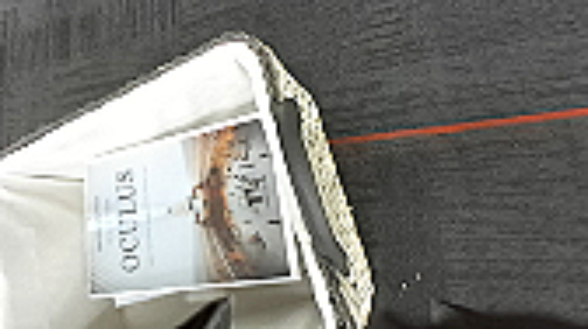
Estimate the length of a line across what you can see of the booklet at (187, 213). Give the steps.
Actual size ≈ 16.7 cm
Endpoints: (180, 137), (194, 287)
Apparent size = sqrt((194 - 180)^2 + (287 - 137)^2) = 151 px
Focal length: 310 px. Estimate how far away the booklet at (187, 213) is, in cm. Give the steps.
Distance from the camera = focal length * actual size / apparent size = 310 * 16.7 / 151 = 34.3 cm
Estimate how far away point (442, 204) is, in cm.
35.2
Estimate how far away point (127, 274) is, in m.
0.359
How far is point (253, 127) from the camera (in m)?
0.323
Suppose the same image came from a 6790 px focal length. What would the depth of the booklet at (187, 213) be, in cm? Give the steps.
Distance from the camera = focal length * actual size / apparent size = 6790 * 16.7 / 151 = 750.9 cm
